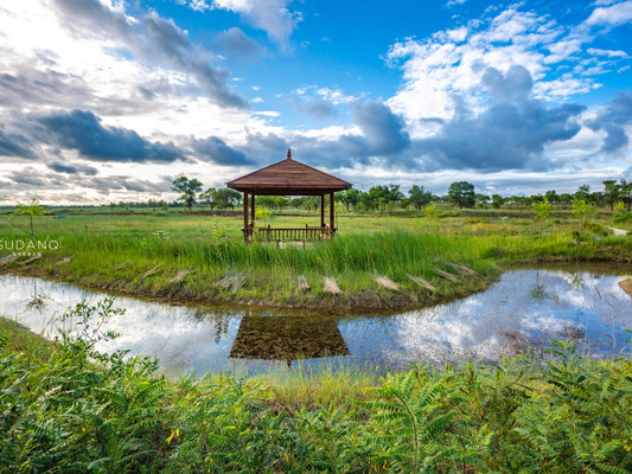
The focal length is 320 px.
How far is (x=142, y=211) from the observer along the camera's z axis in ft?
197

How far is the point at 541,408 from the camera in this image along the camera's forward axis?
132cm

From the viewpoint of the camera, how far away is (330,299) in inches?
273

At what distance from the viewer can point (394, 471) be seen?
122 centimetres

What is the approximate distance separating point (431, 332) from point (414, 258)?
3.68 meters

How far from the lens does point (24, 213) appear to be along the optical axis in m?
11.4

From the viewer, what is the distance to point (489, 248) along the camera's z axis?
13.3 meters

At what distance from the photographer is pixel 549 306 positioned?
686 centimetres

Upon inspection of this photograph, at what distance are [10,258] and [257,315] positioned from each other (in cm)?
1013

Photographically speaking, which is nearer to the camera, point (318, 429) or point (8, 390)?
point (8, 390)

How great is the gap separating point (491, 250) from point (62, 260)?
1602 centimetres

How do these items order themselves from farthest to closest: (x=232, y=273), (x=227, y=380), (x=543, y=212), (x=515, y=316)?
(x=543, y=212), (x=232, y=273), (x=515, y=316), (x=227, y=380)

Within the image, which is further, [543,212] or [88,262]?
[543,212]

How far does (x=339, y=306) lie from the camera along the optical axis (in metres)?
6.78

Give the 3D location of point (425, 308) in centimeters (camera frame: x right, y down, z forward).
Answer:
(234, 155, 685)

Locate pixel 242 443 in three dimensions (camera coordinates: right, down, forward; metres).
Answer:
(-0.32, 0.91, 1.40)

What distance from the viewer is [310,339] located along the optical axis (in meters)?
5.12

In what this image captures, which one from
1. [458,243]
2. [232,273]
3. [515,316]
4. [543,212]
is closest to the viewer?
[515,316]

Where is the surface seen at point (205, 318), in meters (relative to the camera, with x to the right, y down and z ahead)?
(-2.14, 1.58, 6.20)

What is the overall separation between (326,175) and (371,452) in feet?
38.2

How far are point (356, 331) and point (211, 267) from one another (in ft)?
15.9

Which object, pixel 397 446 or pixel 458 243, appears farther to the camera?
pixel 458 243

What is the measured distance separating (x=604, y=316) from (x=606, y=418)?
21.4ft
